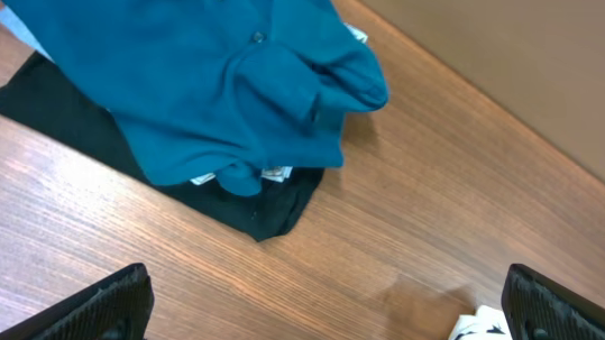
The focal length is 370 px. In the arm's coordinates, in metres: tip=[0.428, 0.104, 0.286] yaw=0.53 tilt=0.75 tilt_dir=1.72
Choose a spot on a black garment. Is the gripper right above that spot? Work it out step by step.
Black garment: pixel (39, 100)
Going straight down, the gripper lands at: (231, 248)
Gap right in the picture ~ -0.179 m
Gap up in the picture ~ 0.128 m
Picture right, in the arm's axes = (cos(yaw), sin(yaw)) = (cos(0.53), sin(0.53)) = (0.863, 0.506)
Picture up, in the arm's axes = (-sin(yaw), cos(yaw)) = (-0.506, 0.863)
Move = gap right * picture right + gap up * picture up = -0.179 * (0.863, 0.506) + 0.128 * (-0.506, 0.863) = (-0.219, 0.020) m
Target = tip + move = (0.428, 0.104) + (-0.219, 0.020) = (0.209, 0.124) m
Distance to move = sqrt((-0.219)**2 + 0.020**2) = 0.220 m
Lined up (within 0.02 m)? 0.220 >= 0.02, so no
